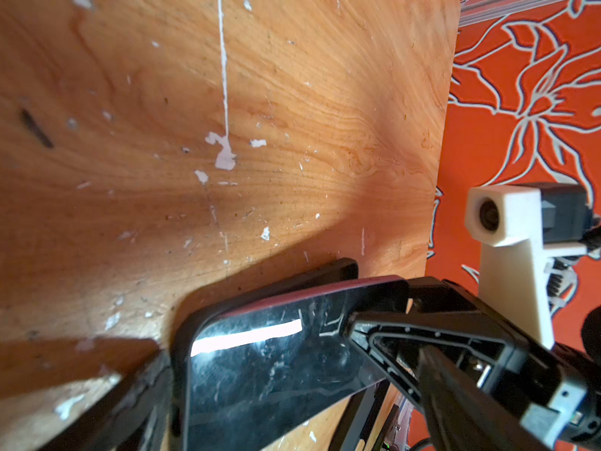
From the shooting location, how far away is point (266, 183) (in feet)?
0.423

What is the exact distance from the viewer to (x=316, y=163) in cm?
16.4

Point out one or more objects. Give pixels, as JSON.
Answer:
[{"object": "black phone case", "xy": [345, 270]}]

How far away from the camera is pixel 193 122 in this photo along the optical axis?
92 millimetres

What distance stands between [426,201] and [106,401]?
499 millimetres

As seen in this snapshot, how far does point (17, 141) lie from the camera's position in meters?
0.057

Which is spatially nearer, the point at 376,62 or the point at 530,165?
the point at 376,62

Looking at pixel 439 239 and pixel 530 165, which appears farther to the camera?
pixel 439 239

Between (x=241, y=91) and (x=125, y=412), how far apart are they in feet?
0.372

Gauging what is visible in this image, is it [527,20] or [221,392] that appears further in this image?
[527,20]

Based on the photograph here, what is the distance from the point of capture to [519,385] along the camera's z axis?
142 mm

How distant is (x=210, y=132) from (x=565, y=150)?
67.4 centimetres

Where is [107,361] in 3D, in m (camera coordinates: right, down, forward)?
(-0.062, 0.041, 0.081)

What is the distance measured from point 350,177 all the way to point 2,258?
19.0 centimetres

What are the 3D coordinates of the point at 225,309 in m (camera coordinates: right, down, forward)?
(-0.032, 0.034, 0.109)

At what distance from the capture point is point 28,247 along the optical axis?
6.2 cm

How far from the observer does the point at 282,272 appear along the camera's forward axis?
15.0 centimetres

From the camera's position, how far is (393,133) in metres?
0.277
